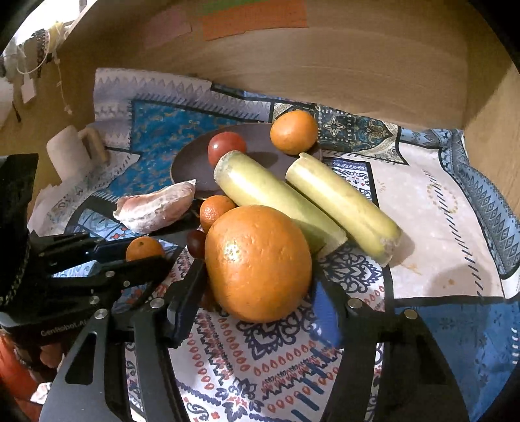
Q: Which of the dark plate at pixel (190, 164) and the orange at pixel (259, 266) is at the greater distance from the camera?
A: I'd go with the dark plate.
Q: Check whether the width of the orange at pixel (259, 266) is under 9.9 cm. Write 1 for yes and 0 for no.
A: 1
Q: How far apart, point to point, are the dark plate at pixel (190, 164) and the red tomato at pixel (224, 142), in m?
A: Looks like 0.068 m.
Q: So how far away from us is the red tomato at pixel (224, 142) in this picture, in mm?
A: Somewhere near 217 mm.
